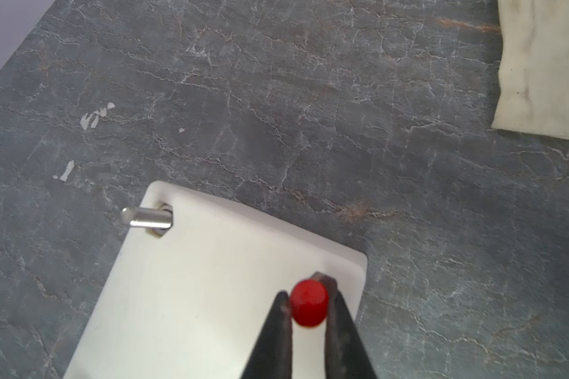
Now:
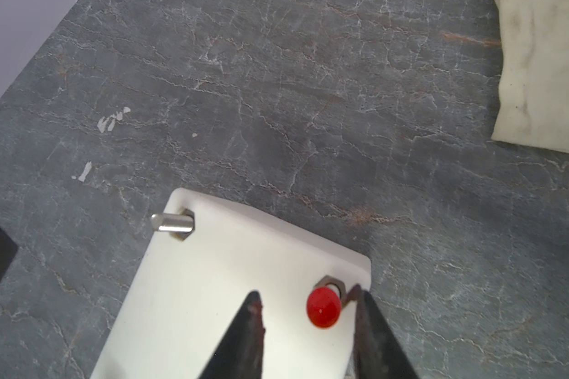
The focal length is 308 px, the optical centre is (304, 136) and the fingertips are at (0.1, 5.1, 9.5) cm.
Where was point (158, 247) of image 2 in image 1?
[133, 245]
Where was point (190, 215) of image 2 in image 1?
[168, 210]
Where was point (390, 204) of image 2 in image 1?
[387, 197]
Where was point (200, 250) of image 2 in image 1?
[179, 248]
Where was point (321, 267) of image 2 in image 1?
[312, 264]
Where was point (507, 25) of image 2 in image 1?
[506, 8]
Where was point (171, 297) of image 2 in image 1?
[147, 300]
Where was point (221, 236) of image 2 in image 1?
[203, 232]
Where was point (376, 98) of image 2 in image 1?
[371, 87]
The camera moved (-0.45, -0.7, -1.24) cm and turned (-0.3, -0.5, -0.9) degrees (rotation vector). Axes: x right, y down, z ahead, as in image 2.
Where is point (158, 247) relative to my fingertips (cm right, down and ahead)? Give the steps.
In image 1: (133, 245)
Lens distortion: small
Without the rotation = (133, 245) rotated by (0.3, 0.5, 0.9) degrees = (135, 240)
Parallax in x = 135 − 158 = -23 px
Pixels from centre = 135 − 304 = -169 px
Depth = (focal length × move right − pixels from centre × move ahead) / parallax = (308 × (-0.45) − (-169) × (-1.24)) / (-23) = (-138.6 − 209.56) / (-23) = -348.16 / (-23) = 15.1 cm
Right of the camera ≈ -7.2 cm
Down from the camera ≈ 5.1 cm
From the fingertips = (right, down, depth) − fingertips = (-7.2, 5.1, 15.1) − (0.1, 5.1, 9.5) = (-7.3, 0.0, 5.6) cm
If I closed now, would that point be between the fingertips? no
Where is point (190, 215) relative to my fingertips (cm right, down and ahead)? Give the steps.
In image 1: (168, 210)
Lens distortion: small
Without the rotation = (168, 210) rotated by (0.3, 0.5, 0.9) degrees = (170, 206)
Parallax in x = 170 − 190 = -20 px
Pixels from centre = 170 − 304 = -134 px
Depth = (focal length × move right − pixels from centre × move ahead) / parallax = (308 × (-0.45) − (-134) × (-1.24)) / (-20) = (-138.6 − 166.16) / (-20) = -304.76 / (-20) = 15.2 cm
Right of the camera ≈ -5.6 cm
Down from the camera ≈ 3.7 cm
From the fingertips = (right, down, depth) − fingertips = (-5.6, 3.7, 15.2) − (0.1, 5.1, 9.5) = (-5.7, -1.4, 5.7) cm
If I closed now, would that point be between the fingertips? no
